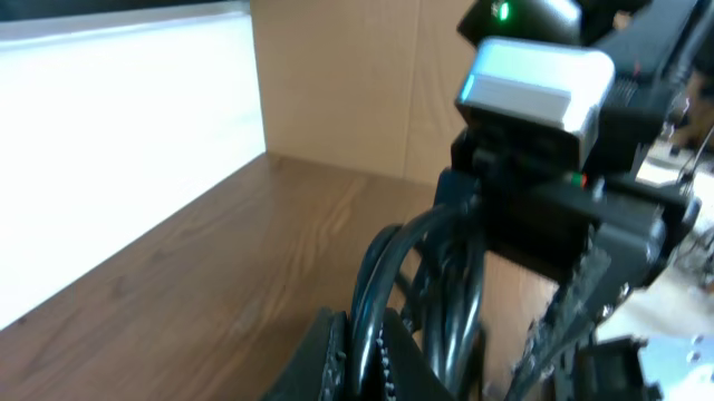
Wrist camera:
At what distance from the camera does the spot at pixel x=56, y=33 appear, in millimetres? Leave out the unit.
510
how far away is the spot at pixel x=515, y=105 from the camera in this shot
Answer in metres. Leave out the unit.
0.117
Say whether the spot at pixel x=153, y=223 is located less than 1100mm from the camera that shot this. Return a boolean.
True
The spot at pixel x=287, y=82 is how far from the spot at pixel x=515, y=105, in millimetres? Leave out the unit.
871
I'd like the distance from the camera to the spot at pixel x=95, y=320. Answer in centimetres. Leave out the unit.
53.2
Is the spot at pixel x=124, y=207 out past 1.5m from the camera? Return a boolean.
False
